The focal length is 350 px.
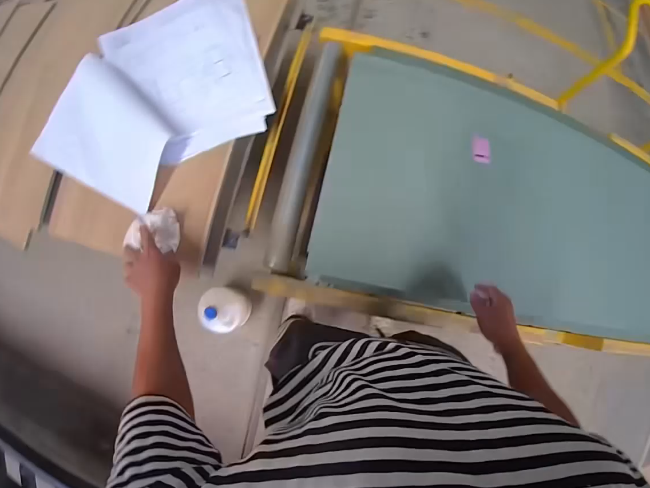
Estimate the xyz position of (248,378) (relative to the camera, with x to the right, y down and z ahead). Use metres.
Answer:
(-0.310, 0.547, 1.332)

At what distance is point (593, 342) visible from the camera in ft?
2.534

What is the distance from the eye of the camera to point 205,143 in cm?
67.6

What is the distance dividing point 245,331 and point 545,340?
3.404ft

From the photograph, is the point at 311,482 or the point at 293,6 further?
the point at 293,6

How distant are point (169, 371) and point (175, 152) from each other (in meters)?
0.449

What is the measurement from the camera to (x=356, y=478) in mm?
167

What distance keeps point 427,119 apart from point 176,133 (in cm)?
53.6

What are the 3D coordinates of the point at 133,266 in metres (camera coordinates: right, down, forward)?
(-0.321, 0.039, 0.528)

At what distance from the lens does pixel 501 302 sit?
0.535 metres

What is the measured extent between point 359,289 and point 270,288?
0.604 feet

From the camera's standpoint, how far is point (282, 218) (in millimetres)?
756

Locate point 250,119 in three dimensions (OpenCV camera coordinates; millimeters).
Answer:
(-155, -258, 687)

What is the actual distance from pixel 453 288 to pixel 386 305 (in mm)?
145

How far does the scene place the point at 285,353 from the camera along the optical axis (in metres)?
0.612

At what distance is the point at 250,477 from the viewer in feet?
0.613

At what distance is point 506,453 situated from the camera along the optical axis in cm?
17.1

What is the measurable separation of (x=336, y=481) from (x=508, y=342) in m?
0.419

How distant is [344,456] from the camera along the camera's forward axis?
0.623ft
